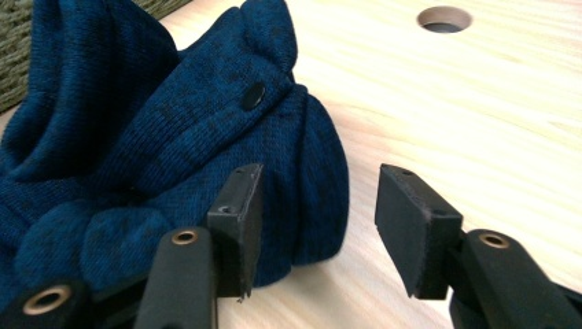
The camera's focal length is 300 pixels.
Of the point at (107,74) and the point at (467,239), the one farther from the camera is the point at (107,74).
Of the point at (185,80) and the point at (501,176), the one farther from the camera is the point at (501,176).
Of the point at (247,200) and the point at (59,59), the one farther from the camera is the point at (59,59).
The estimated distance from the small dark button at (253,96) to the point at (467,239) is 11.0 cm.
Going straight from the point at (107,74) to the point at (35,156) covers 5.2 cm.
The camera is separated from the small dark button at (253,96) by 14.6 cm.
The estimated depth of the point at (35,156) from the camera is 14.1 cm.
